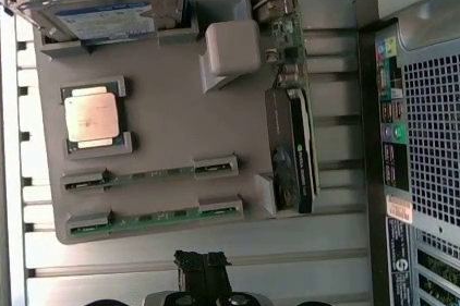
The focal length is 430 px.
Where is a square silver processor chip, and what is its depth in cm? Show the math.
Location: (91, 108)
Edge pixels: (89, 89), (94, 146)
Apparent size = √((94 - 89)² + (146 - 89)²) = 57 px
True size ≈ 4.8 cm
Depth = focal length × true size / apparent size = 430 × 4.8 / 57 = 36.2 cm
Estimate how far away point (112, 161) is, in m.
0.369
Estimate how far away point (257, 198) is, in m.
0.371
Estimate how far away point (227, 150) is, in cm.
37.2
